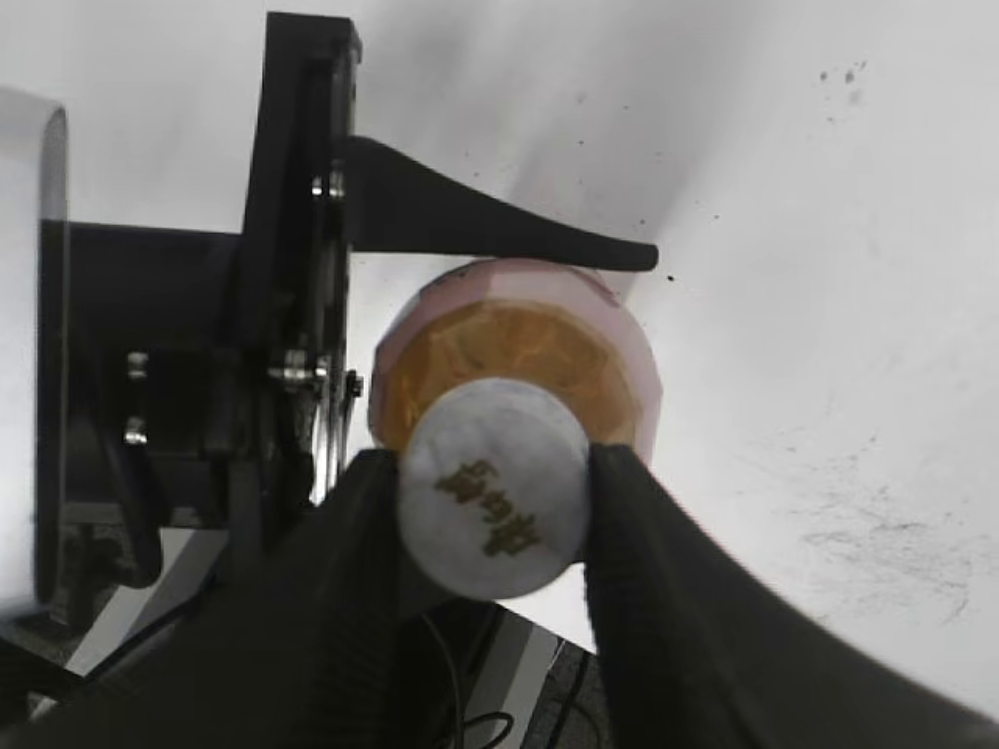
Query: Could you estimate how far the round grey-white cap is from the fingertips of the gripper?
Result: approximately 0.016 m
